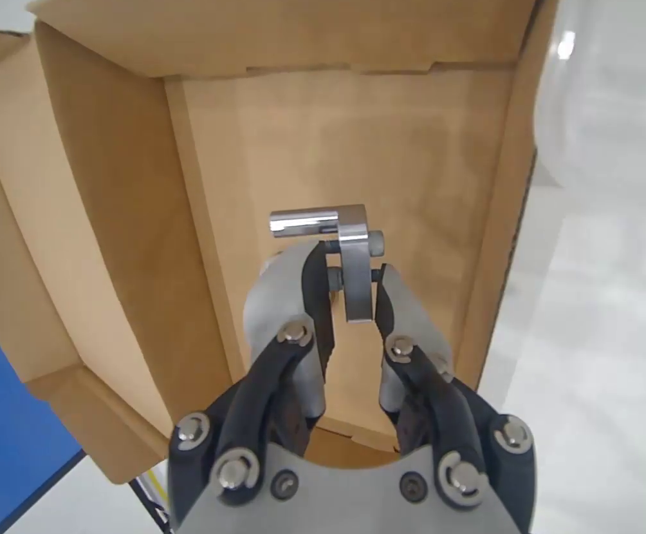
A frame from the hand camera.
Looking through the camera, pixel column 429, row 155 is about 14.9 centimeters away.
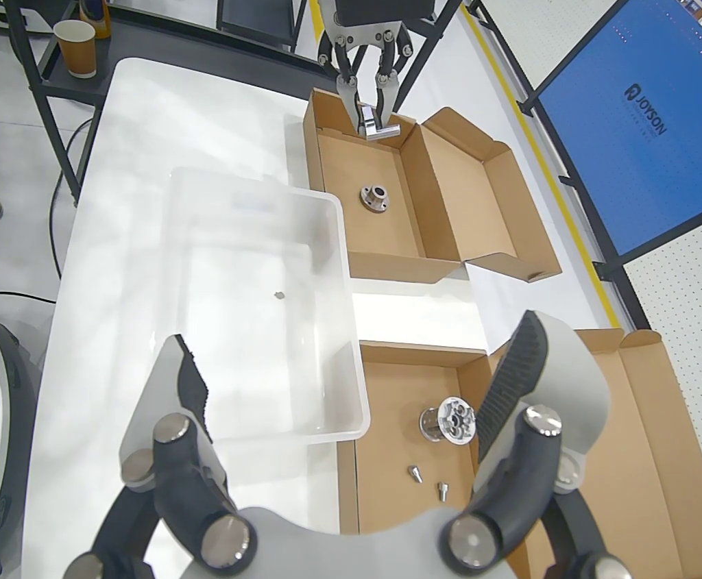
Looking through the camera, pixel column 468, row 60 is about 214.9 centimeters away.
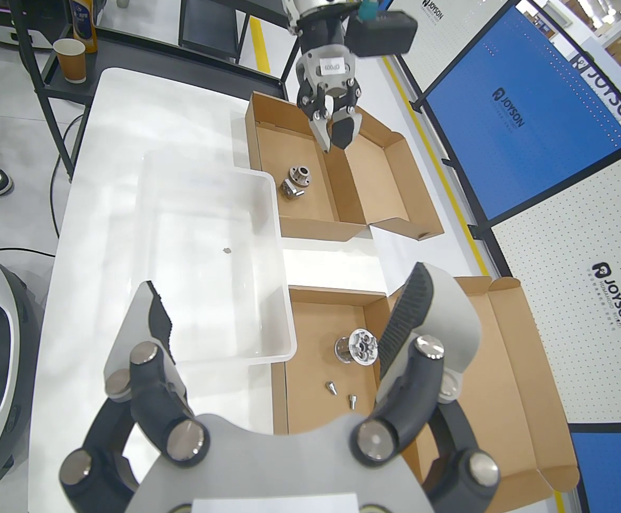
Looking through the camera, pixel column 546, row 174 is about 144.3 centimeters away.
